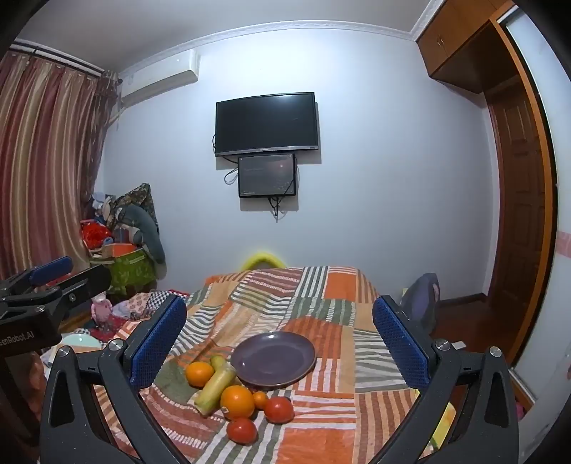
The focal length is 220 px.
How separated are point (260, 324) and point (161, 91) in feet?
6.742

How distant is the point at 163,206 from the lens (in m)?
1.627

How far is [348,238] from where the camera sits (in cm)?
149.9

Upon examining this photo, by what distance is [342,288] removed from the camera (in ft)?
2.520

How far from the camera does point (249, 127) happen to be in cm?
137.8

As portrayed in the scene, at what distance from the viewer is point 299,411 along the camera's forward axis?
29.7cm

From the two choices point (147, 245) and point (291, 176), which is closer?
point (291, 176)

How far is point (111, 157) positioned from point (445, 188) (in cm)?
300.6

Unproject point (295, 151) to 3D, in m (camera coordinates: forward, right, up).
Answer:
(1.439, 0.114, 0.586)

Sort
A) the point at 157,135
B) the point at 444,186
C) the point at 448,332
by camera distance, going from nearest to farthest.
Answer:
the point at 448,332
the point at 444,186
the point at 157,135

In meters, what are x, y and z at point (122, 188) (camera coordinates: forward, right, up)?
(1.650, -1.455, 0.449)

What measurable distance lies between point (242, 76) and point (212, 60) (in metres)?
0.368

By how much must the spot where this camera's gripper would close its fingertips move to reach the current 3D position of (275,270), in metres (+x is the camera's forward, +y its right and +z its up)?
(0.768, -0.015, -0.102)

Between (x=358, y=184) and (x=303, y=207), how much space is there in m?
0.422

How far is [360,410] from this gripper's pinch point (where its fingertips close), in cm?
33.5

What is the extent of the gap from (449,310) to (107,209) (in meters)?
3.089

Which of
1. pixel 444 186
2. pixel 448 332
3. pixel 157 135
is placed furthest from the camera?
pixel 157 135

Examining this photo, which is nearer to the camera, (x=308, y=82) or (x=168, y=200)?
(x=308, y=82)

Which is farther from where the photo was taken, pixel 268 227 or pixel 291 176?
pixel 268 227

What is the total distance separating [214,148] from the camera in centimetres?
143.4

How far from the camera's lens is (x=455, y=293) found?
145.7 cm

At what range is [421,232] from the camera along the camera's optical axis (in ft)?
4.653

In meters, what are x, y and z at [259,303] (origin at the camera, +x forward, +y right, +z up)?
(0.713, -0.064, -0.221)

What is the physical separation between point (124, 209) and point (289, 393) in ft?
5.814

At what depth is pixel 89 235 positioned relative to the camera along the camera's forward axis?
1287mm

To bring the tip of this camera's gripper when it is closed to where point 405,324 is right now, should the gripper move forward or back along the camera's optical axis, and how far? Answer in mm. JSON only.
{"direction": "back", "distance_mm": 45}

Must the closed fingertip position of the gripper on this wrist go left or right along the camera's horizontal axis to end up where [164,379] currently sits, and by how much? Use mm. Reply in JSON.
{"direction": "left", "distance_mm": 239}
